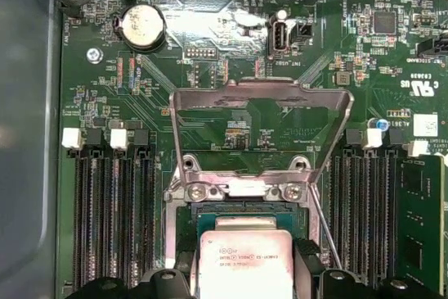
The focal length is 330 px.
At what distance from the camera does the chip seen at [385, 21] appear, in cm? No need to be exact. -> About 17cm from the camera.
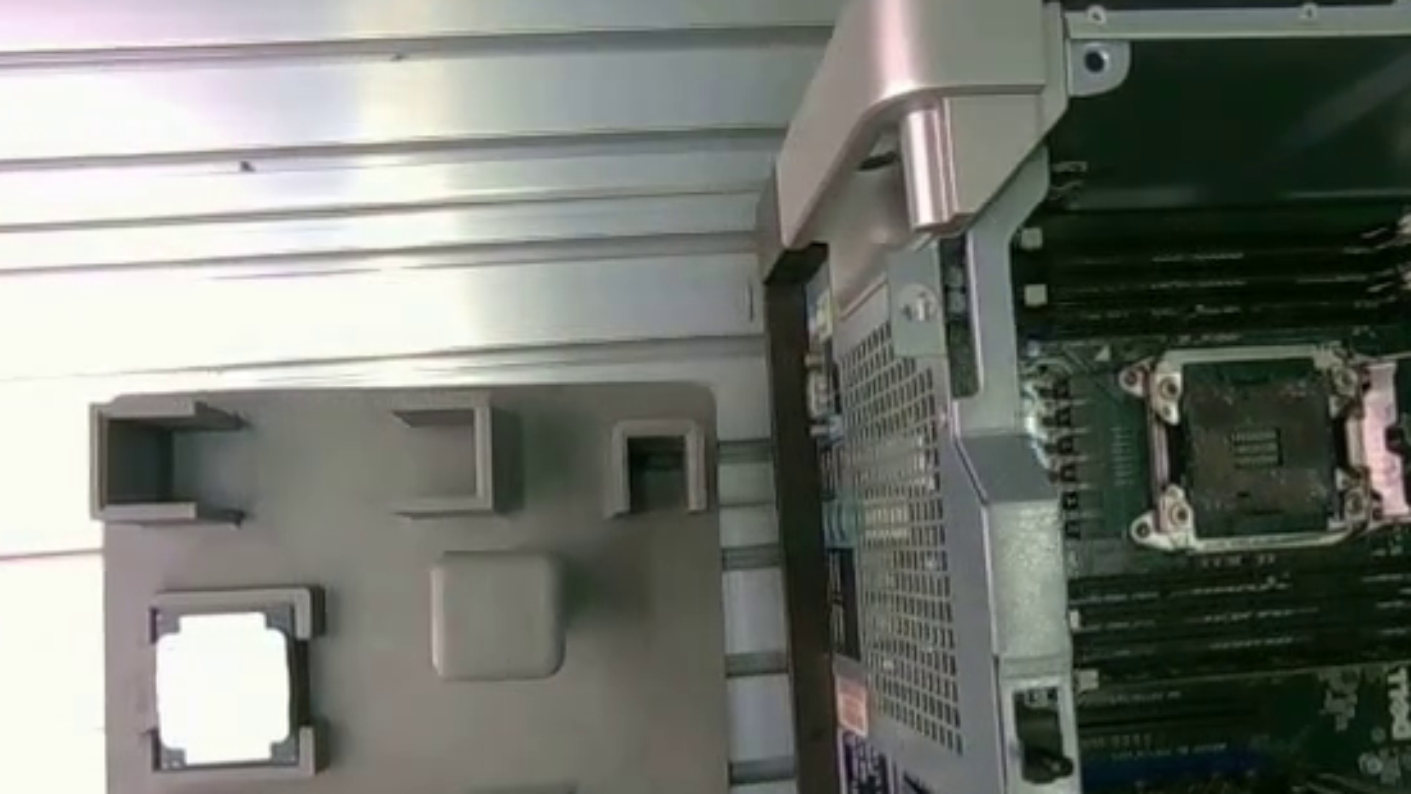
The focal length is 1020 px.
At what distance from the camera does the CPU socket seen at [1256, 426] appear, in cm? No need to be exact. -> About 37cm from the camera.
